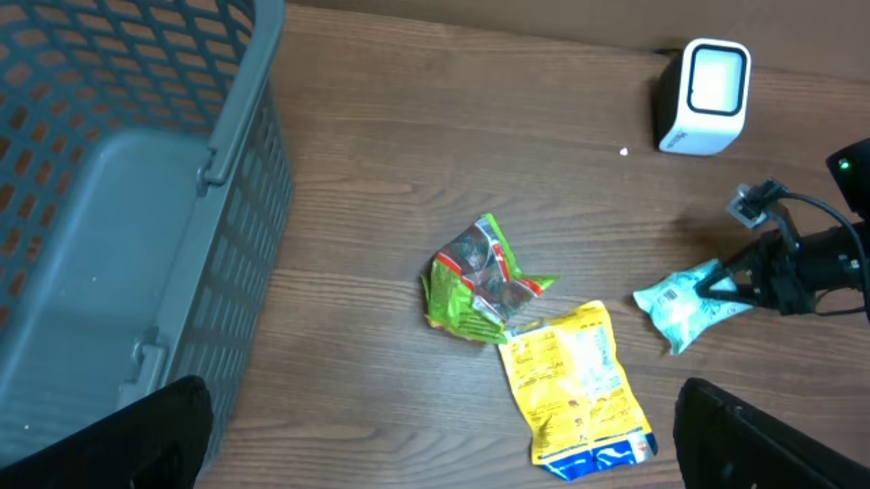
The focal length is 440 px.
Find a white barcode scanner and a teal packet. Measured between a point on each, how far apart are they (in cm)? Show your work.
White barcode scanner: pixel (702, 90), depth ≈ 54.6 cm
Teal packet: pixel (684, 313), depth ≈ 49.6 cm
Gap across the image ≈ 27.5 cm
Depth gap = 54.6 − 49.6 = 5.0 cm
Distance = √(gap across the image² + depth gap²) = √(27.5² + 5.0²) = 28.0 cm
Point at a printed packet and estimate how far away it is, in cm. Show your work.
Location: (578, 405)
Edges: (524, 415), (625, 379)
Size in the image = √((625 − 524)² + (415 − 379)²) = 107 px
Real size ≈ 12.3 cm
Distance = focal length × real size ÷ size in the image = 440 × 12.3 ÷ 107 = 50.6 cm
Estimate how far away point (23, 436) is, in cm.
41.4
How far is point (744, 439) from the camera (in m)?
0.07
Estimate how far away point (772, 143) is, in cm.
61.9
